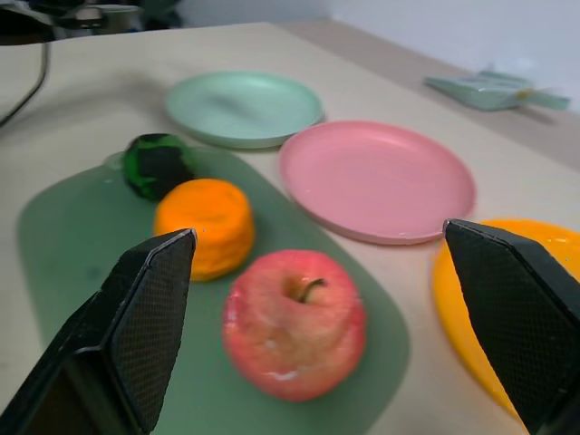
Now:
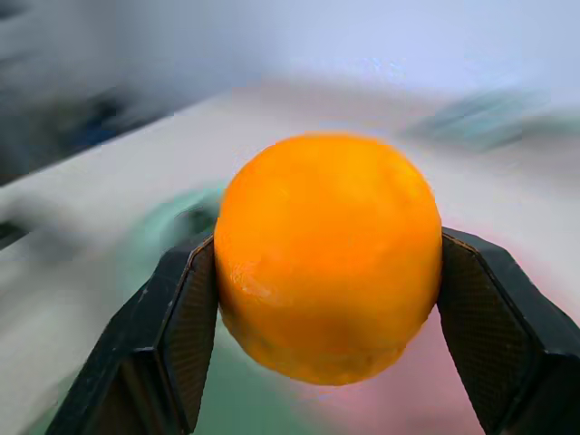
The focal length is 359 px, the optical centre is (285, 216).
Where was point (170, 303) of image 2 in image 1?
on the gripper
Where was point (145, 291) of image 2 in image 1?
on the gripper
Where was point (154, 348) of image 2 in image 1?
on the gripper
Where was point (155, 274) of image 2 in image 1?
on the gripper
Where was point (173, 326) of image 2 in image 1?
on the gripper
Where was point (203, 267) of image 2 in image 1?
on the gripper
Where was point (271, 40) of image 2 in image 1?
out of view
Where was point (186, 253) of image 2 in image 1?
on the gripper
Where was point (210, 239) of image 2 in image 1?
on the gripper
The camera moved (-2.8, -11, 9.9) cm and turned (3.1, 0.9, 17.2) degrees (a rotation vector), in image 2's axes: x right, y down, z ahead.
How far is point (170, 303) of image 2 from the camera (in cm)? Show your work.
In image 1: it moves with the camera, so can't triangulate
Estimated depth ≈ 6.5 cm
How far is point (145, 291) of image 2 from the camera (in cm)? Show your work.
In image 1: it moves with the camera, so can't triangulate
Estimated depth ≈ 6.8 cm
